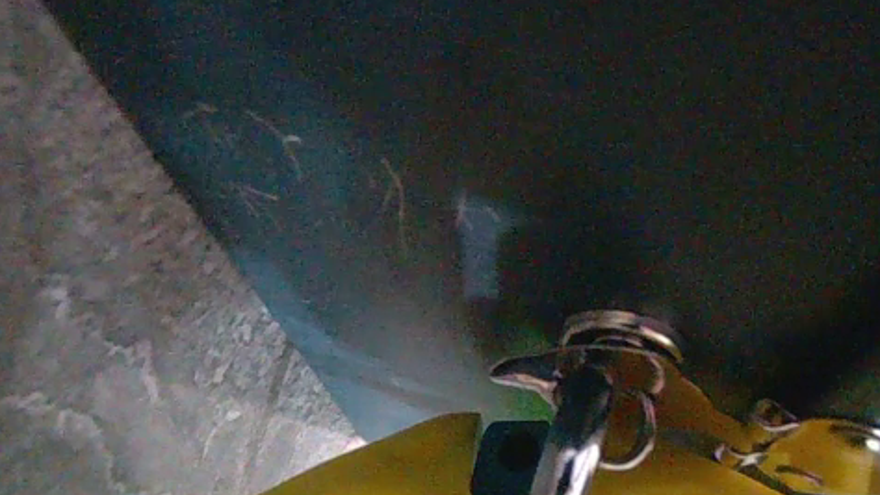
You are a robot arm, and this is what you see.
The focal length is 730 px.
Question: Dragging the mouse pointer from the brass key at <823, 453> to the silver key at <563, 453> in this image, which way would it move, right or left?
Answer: left

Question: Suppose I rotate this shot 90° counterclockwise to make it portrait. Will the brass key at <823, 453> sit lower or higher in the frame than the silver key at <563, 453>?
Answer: higher

